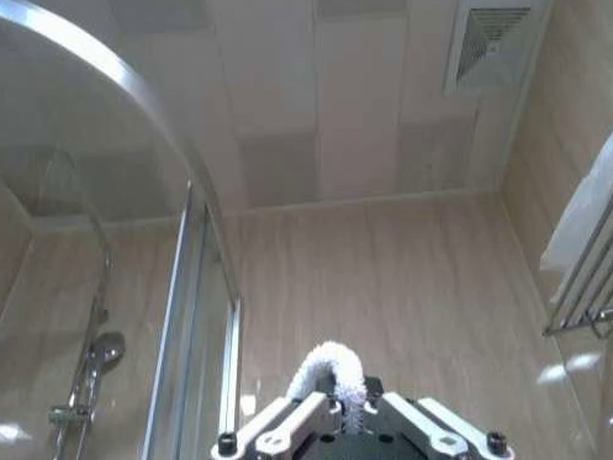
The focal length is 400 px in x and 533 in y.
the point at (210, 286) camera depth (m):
1.10
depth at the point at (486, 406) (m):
1.15
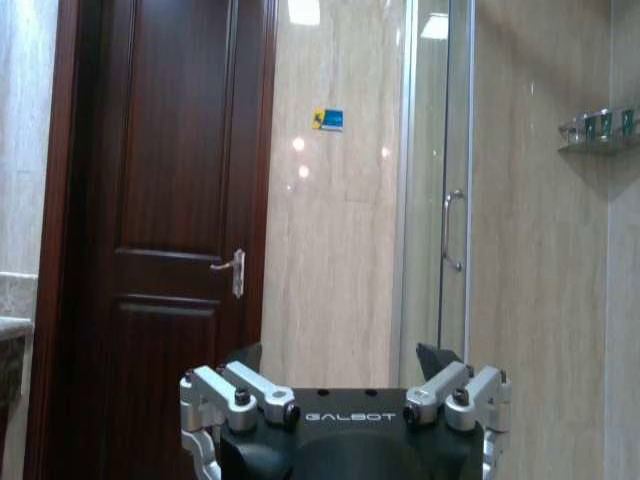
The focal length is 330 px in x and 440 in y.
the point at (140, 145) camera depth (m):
1.31
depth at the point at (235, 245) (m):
1.31
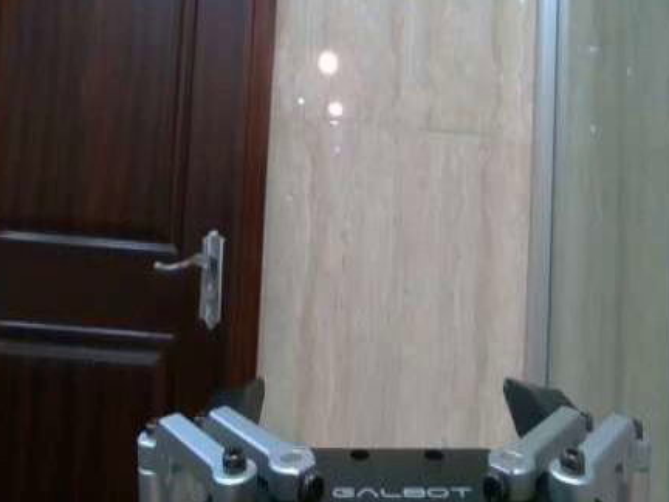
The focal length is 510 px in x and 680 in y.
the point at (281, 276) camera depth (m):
0.92
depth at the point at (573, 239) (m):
0.88
